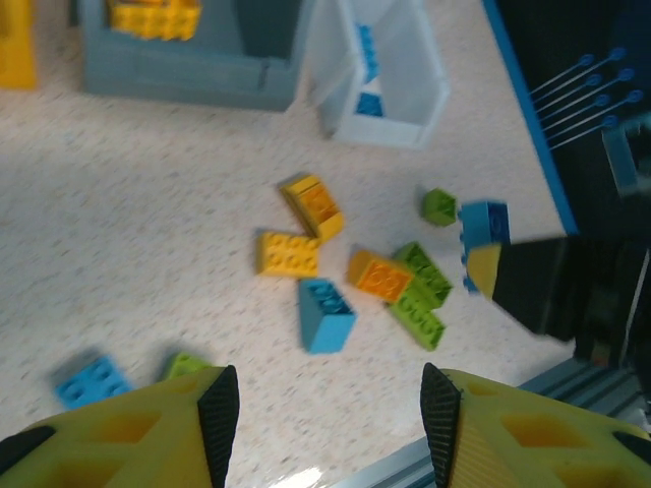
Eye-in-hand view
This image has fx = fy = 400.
finger alignment to the grey bin at (188, 71) (millimetres): left: 101, up: 55
fingertips to the loose legos (millimetres): 203
TCP lateral offset to the white bin at (392, 92) (millimetres): right: 68
the yellow bin at (15, 56) lateral displacement relative to the gripper (millimetres): left: 184
the yellow bin at (15, 56) forward distance from tips along the gripper's pointing direction (millimetres): 181
forward gap from the fingertips along the gripper's pointing direction to the white bin at (392, 92) (millimetres): 417
the grey bin at (188, 71) distance along gripper axis (millimetres): 231
